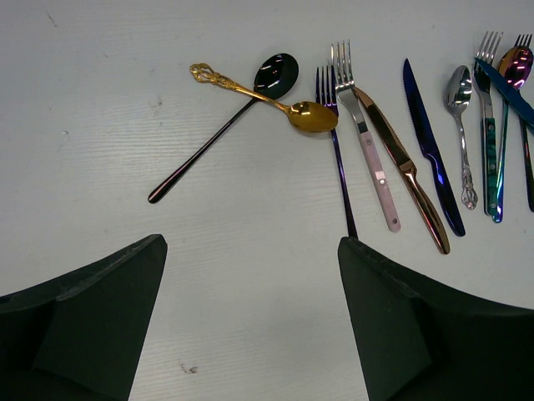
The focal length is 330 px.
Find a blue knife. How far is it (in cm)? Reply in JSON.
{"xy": [421, 124], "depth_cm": 37.2}
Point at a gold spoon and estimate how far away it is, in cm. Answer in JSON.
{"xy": [312, 117], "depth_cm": 33.9}
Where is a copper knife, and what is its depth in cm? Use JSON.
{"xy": [406, 169], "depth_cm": 36.6}
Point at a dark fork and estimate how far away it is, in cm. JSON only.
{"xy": [325, 91], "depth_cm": 35.5}
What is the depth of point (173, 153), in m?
0.33
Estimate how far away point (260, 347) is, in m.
0.34
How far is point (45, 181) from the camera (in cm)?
31.4
